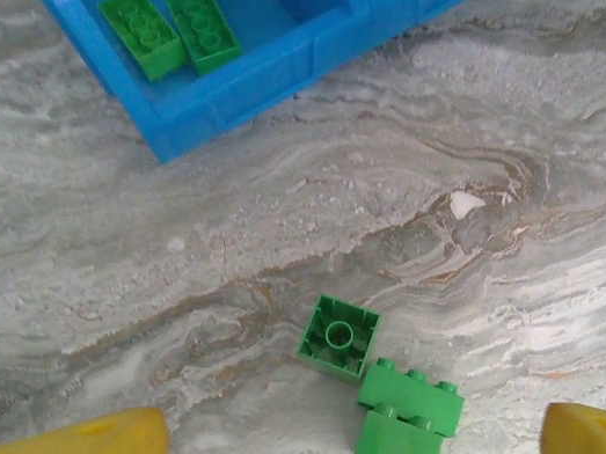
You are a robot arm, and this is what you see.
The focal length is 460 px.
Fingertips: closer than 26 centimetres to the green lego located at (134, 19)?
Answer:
no
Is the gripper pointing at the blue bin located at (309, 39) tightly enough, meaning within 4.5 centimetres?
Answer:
no
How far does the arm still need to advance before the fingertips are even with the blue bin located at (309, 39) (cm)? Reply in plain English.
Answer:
Around 21.8 centimetres forward.
